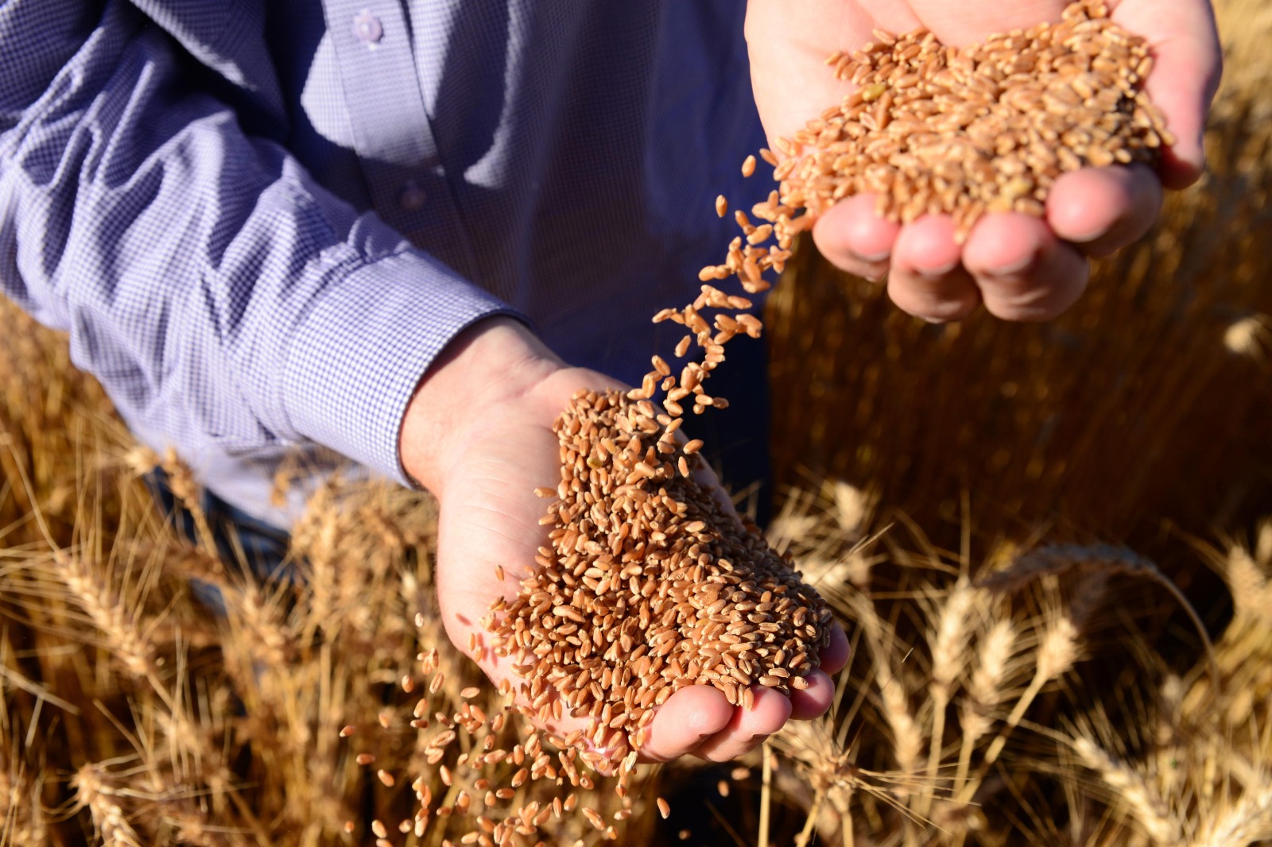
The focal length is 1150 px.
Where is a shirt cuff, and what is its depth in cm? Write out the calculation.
Location: (377, 353)
Edge pixels: (313, 440), (440, 264)
Apparent span = √((440 − 313)² + (440 − 264)²) = 217 px
Real span ≈ 8.0 cm
Depth = focal length × real span / apparent span = 1150 × 8.0 / 217 = 42.4 cm
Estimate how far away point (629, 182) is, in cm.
51.2
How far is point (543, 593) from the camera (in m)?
0.393
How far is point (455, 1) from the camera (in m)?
0.445
